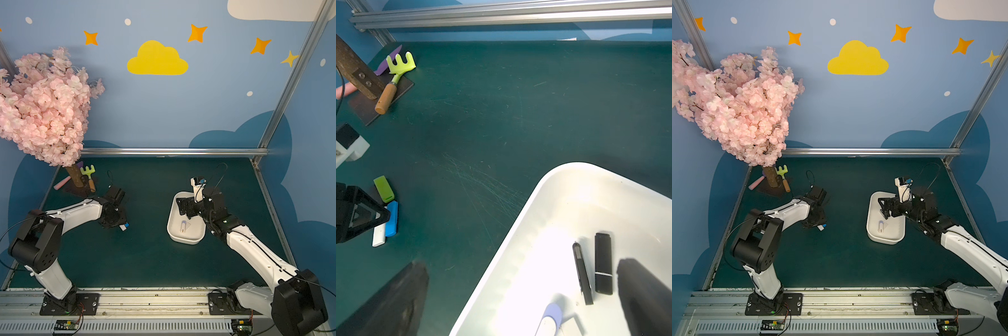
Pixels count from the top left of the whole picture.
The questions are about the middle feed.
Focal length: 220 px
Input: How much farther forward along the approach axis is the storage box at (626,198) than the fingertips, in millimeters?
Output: The storage box at (626,198) is 134 millimeters ahead.
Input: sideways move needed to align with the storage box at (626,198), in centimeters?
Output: 12.1 centimeters right, roughly.
